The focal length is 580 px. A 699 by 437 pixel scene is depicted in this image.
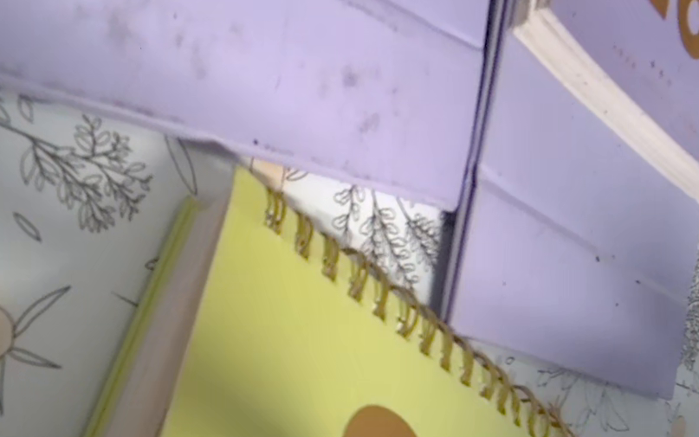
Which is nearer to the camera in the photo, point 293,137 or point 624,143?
point 293,137

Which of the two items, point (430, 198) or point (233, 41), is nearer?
point (233, 41)

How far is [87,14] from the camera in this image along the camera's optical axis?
9.4 centimetres

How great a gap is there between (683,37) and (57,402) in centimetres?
22.9

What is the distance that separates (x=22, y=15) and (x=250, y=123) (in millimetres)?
47

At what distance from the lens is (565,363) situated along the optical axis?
0.208 m

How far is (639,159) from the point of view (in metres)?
0.237

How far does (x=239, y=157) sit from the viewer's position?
0.392ft

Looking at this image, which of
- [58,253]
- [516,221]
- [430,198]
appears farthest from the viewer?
[516,221]

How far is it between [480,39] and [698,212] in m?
0.153

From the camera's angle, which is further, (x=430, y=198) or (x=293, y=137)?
(x=430, y=198)

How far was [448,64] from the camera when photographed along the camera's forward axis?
0.529ft

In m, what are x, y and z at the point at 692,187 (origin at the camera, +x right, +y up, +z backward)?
(0.121, 0.008, -0.267)

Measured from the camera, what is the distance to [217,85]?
4.46 inches

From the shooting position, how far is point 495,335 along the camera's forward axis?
0.582 ft

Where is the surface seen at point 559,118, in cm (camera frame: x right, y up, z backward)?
(5.6, 2.5, -19.5)

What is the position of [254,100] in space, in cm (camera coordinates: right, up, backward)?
(-2.0, 2.2, -11.9)

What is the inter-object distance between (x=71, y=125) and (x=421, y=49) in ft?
0.292

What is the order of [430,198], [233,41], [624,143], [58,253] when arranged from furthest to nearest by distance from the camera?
1. [624,143]
2. [430,198]
3. [233,41]
4. [58,253]

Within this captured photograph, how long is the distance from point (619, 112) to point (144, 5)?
162 mm

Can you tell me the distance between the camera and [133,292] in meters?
0.102

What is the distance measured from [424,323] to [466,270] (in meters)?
0.016

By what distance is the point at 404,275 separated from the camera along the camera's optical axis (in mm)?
158
